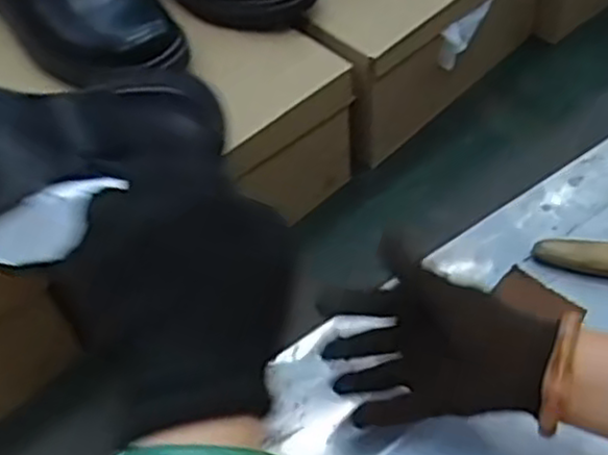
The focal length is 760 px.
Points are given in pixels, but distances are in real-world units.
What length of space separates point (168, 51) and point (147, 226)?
10.80 inches

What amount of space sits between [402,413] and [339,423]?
0.246ft

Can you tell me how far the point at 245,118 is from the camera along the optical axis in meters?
0.583

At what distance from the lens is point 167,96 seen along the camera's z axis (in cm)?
45.9

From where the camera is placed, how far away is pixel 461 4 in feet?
2.117

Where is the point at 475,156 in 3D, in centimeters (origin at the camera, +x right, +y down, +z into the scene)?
(16.0, -6.6, 70.2)

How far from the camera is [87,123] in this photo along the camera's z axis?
418 millimetres

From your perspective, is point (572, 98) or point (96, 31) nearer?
point (96, 31)

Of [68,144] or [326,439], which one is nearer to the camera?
[68,144]

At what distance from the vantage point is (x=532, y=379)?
1.436 ft

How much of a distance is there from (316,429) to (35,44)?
35.5cm

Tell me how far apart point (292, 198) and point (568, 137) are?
26.6 centimetres

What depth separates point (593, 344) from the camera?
0.418m

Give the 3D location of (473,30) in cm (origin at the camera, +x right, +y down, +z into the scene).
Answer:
(15.0, -17.3, 66.2)

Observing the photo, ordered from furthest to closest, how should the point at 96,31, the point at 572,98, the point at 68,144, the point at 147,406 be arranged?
the point at 572,98 → the point at 96,31 → the point at 147,406 → the point at 68,144

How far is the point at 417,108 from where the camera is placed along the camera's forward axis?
27.67 inches

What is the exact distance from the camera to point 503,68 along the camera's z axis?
2.513 ft

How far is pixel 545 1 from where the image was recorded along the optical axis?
0.771 metres

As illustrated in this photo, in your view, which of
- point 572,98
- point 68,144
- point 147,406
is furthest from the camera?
point 572,98

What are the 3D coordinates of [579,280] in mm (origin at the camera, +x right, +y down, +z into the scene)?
(216, 42, 582)

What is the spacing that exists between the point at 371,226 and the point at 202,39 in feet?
0.677

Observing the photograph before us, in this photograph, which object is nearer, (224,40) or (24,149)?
(24,149)

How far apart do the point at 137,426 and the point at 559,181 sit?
1.278 ft
